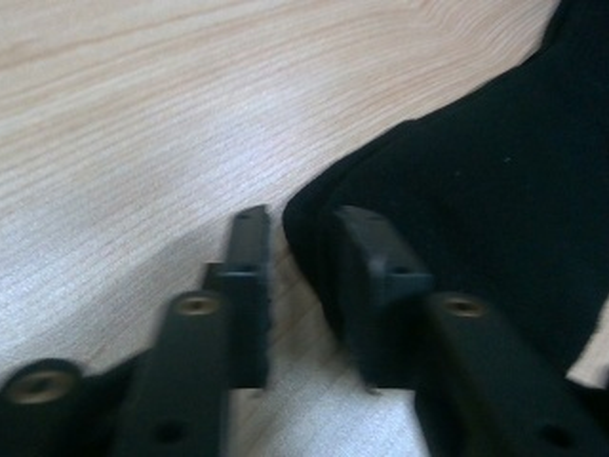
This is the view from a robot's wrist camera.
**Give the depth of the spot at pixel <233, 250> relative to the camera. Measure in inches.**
It's 3.2 inches away.

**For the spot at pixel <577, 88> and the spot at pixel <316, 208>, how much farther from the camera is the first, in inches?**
by 2.7 inches

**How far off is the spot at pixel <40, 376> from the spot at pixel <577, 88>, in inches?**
Around 8.6 inches.

